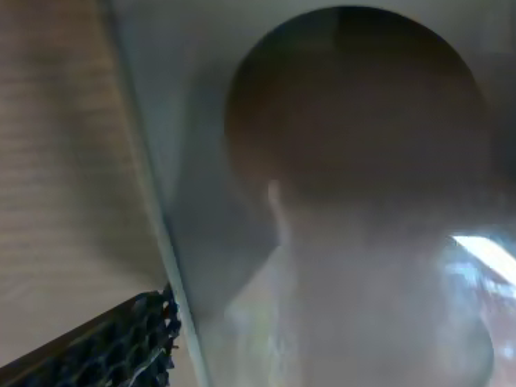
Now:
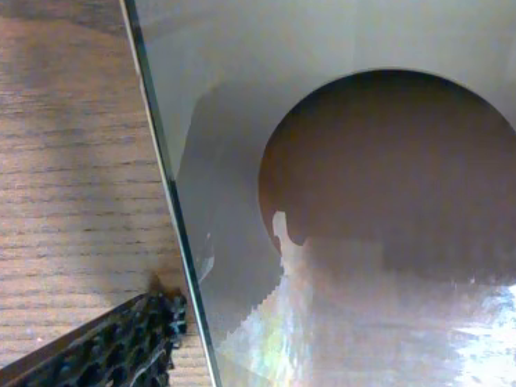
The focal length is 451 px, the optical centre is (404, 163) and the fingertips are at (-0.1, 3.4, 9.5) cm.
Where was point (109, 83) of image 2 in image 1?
[76, 29]
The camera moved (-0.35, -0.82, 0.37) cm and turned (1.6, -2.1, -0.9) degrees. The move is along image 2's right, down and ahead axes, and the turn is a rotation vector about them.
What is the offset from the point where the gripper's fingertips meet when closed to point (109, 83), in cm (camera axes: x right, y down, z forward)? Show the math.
Match in image 1: (76, 29)
Lens distortion: small
With the camera's turn undone = (76, 29) rotated by (-1.6, 2.1, 0.9) degrees = (105, 41)
Parallax in y = 41 - 83 = -42 px
Pixels from centre = 41 - 163 = -122 px
Depth = (focal length * move down - pixels from centre * move ahead) / parallax = (451 * (-0.82) - (-122) * 0.37) / (-42) = (-369.82 - (-45.14)) / (-42) = -324.68 / (-42) = 7.7 cm
Right of the camera = (x - centre x) * depth / focal length = (109 - 404) * 7.7 / 451 = -5.0 cm
Down from the camera = (y - centre y) * depth / focal length = (83 - 163) * 7.7 / 451 = -1.4 cm
Offset = (right, down, depth) - fingertips = (-5.0, -1.4, 7.7) - (-0.1, 3.4, 9.5) = (-4.9, -4.8, -1.8) cm
Between the fingers? no
